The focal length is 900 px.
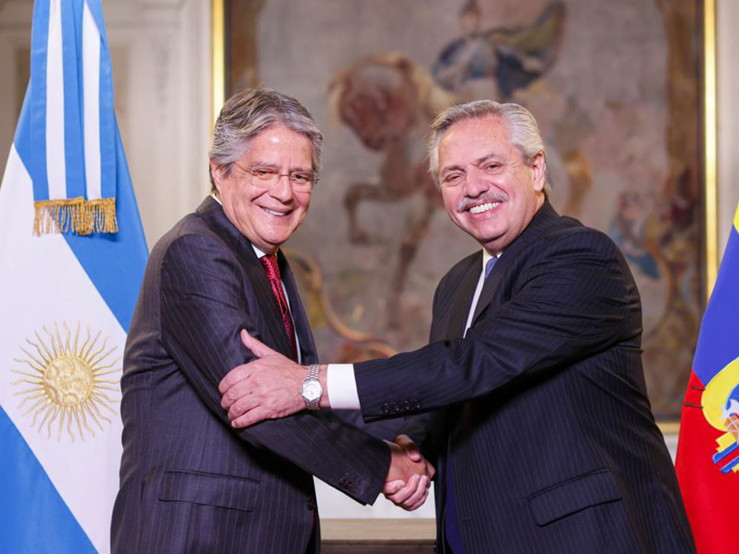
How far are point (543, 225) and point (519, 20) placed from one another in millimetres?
3830

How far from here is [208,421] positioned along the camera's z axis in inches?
98.1

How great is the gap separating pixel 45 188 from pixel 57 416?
90 centimetres

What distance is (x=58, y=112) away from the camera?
11.9ft

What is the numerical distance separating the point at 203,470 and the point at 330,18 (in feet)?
14.7

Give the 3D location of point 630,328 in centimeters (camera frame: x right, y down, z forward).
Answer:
(77, 15, 263)

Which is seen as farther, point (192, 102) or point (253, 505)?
point (192, 102)

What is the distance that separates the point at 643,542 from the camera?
7.94ft

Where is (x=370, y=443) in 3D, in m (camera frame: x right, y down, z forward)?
(0.00, 0.49, 2.63)

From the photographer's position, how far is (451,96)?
20.4 feet

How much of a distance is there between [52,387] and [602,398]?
85.8 inches

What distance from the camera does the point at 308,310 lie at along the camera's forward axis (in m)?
6.28

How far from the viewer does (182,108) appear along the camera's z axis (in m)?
6.29

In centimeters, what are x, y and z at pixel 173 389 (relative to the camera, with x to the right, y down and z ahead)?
(-54, 31, 253)

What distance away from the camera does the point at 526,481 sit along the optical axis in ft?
8.01

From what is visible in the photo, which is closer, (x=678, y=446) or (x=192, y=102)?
(x=678, y=446)

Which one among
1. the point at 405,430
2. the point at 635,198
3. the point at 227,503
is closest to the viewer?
the point at 227,503

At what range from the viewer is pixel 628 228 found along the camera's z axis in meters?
6.21

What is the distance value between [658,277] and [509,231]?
3.76 meters

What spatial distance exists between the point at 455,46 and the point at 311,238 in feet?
5.45

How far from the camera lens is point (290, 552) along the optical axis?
2.51 meters

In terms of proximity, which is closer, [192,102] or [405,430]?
[405,430]

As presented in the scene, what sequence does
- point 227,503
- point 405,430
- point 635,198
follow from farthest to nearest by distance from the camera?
point 635,198
point 405,430
point 227,503
